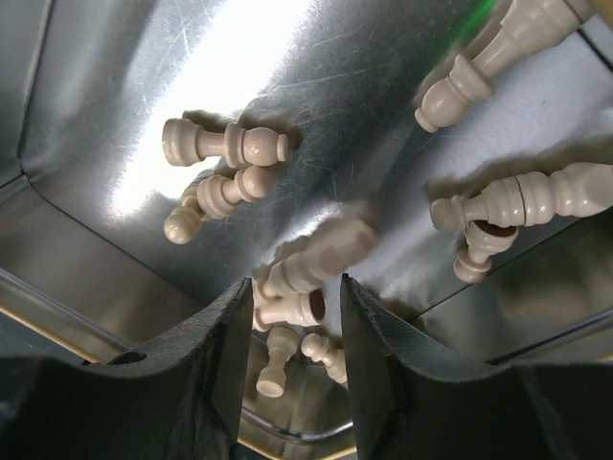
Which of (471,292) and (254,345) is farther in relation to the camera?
(254,345)

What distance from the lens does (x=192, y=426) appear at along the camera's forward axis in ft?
0.213

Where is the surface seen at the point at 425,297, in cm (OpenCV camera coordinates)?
(5.2, 2.8, 16.4)

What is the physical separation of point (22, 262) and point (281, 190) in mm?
112

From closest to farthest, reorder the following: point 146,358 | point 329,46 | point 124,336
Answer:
point 146,358 → point 329,46 → point 124,336

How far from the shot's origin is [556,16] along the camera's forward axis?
8.4 centimetres

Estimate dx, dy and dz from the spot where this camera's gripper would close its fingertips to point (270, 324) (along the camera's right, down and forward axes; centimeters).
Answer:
(-1.3, 2.3, 2.9)

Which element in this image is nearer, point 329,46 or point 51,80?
point 329,46

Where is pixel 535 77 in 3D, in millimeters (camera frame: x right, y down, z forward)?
(66, -45, 107)

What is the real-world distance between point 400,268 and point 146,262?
0.123m

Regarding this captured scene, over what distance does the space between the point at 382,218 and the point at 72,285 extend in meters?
0.135

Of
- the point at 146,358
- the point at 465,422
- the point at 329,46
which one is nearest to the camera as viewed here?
the point at 465,422

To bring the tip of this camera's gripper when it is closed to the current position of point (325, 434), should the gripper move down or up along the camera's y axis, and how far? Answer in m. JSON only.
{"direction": "down", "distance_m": 0.072}

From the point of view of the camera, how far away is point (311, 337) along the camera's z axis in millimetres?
184

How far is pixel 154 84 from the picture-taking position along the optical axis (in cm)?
13.1

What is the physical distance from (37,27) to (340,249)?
0.435 ft

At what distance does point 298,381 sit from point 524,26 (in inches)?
6.91

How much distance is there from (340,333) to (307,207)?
74 millimetres

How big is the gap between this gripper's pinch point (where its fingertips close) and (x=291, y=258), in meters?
0.011

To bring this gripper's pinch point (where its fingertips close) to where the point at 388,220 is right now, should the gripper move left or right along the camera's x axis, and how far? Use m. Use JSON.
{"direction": "right", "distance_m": 0.035}

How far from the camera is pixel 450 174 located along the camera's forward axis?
130mm

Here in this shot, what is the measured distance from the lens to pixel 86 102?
0.461 feet

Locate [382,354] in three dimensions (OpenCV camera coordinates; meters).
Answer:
(0.016, 0.025, 0.077)

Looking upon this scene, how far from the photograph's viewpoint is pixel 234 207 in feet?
0.460

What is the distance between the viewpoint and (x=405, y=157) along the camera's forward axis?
0.424ft

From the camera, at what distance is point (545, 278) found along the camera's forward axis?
129mm
